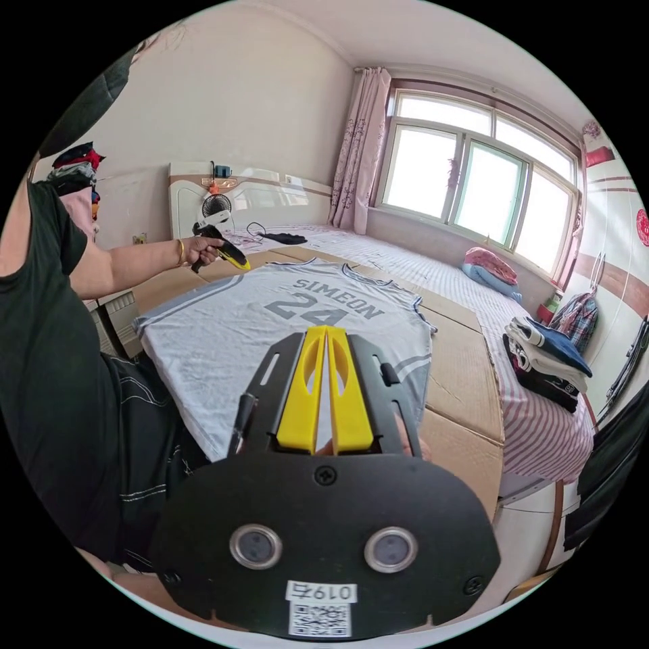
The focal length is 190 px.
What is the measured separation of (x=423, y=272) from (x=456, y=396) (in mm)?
1133

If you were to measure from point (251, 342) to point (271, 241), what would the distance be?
1.107 meters

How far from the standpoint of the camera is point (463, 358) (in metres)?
0.429

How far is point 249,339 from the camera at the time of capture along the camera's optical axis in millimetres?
368

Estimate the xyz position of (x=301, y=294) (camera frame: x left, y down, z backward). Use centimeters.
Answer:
(7.4, -10.8, -55.9)

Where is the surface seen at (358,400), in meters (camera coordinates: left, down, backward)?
(-0.013, 0.028, -0.073)

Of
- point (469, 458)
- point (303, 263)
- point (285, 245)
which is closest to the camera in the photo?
point (469, 458)

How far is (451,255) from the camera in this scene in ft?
6.172

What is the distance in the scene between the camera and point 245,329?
390 millimetres

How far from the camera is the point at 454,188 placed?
1.665 m

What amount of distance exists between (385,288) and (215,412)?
27.38 inches

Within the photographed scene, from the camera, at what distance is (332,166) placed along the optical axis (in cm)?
196.3

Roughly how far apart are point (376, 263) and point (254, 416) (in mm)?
1248

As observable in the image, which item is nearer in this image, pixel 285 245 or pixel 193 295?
pixel 193 295

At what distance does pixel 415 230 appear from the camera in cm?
199.1

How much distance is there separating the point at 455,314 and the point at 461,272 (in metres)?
1.431

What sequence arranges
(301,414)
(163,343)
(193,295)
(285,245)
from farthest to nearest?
(285,245)
(193,295)
(163,343)
(301,414)

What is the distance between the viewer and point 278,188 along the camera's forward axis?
59.04 inches

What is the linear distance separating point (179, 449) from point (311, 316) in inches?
15.25

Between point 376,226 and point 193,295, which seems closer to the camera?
point 193,295

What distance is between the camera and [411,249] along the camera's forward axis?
2.098m

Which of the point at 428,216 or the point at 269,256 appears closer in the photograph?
the point at 269,256

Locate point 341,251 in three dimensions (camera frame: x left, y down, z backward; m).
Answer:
(-0.102, -0.551, -1.264)
